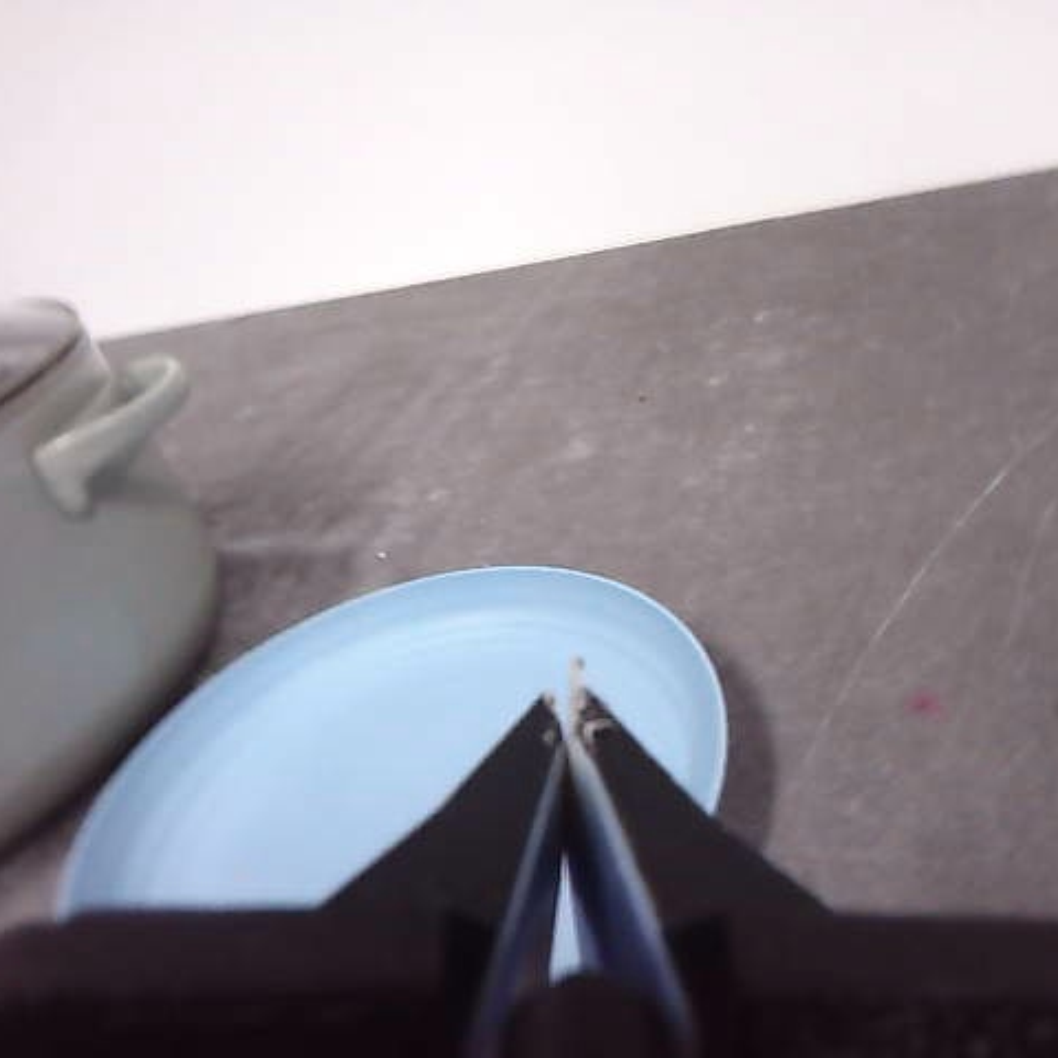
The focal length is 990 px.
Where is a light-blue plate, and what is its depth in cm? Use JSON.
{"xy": [342, 728], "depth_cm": 34.8}
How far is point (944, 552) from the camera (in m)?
0.353
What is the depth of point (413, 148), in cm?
78.0
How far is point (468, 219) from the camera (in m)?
0.802
